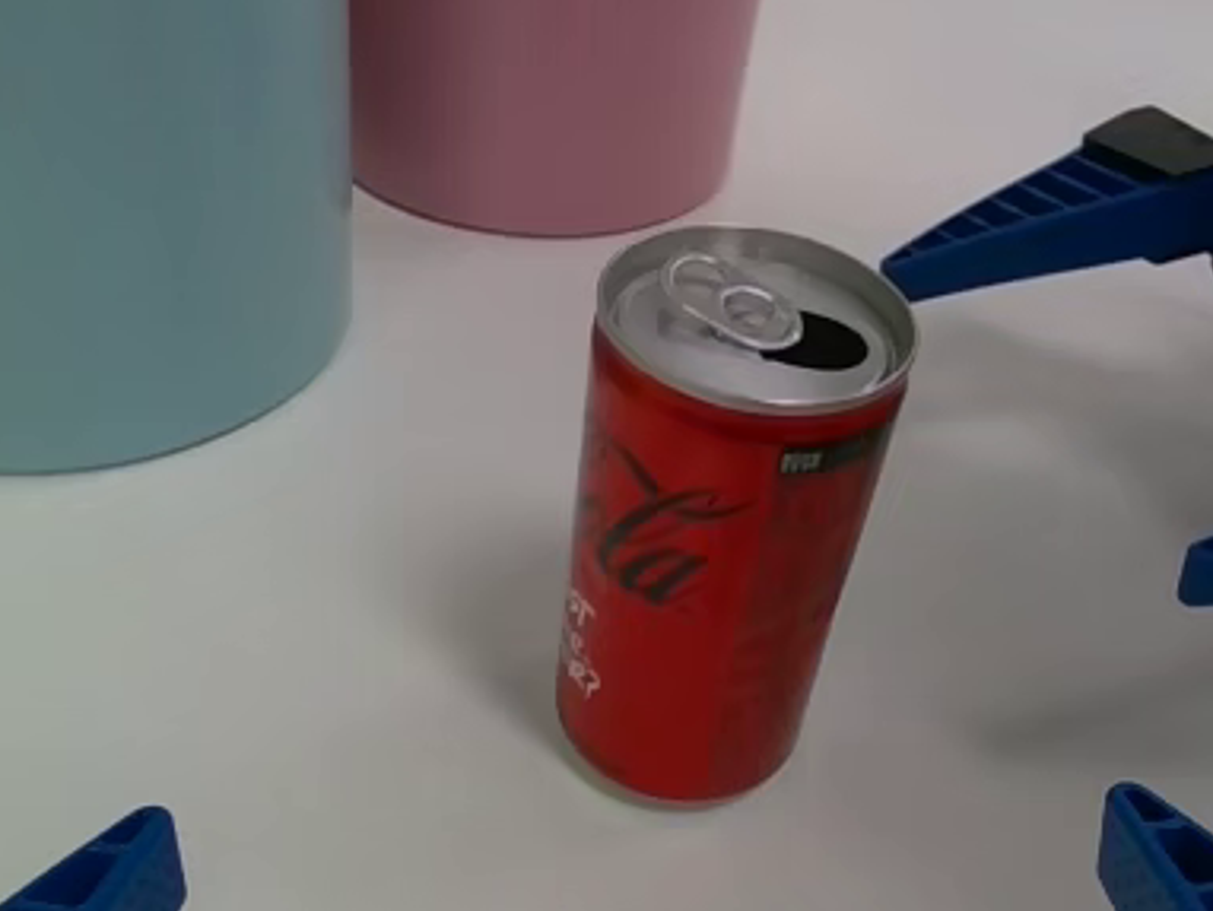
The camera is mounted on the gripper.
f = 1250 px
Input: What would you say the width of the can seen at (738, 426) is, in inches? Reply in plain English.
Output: A grasp on the can seen at (738, 426) requires a jaw opening of about 1.9 in.
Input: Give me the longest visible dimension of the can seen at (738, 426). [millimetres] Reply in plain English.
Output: The overall length of the can seen at (738, 426) works out to 109 mm.
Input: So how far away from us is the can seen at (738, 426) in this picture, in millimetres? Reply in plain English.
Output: The estimated depth of the can seen at (738, 426) from the camera is 186 mm.
